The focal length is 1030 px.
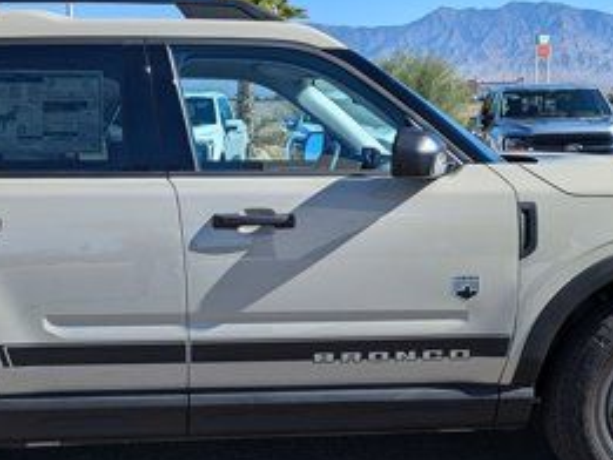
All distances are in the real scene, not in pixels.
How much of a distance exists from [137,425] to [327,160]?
4.04 feet

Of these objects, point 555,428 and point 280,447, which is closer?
point 555,428

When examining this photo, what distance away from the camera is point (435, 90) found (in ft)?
84.3

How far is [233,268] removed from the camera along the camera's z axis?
373cm

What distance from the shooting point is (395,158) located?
3761 mm

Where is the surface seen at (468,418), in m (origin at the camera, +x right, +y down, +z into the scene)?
(0.61, 0.73, 4.00)

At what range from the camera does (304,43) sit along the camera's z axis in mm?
4025

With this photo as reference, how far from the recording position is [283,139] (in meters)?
4.02

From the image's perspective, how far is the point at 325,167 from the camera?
3.93 metres

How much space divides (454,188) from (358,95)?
0.52 m

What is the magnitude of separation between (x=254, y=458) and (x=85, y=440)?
1.16 meters

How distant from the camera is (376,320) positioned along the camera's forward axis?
3.86 metres

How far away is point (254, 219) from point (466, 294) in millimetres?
845

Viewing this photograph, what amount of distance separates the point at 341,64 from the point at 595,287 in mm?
1277

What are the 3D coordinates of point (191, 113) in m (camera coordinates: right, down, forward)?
(-0.44, -0.44, 3.92)

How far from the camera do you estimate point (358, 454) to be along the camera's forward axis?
189 inches

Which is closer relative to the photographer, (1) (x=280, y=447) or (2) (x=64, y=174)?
(2) (x=64, y=174)

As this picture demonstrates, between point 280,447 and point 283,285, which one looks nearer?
point 283,285

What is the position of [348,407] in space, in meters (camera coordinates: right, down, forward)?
(0.15, 0.67, 3.88)

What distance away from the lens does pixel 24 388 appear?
145 inches

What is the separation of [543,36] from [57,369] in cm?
2787
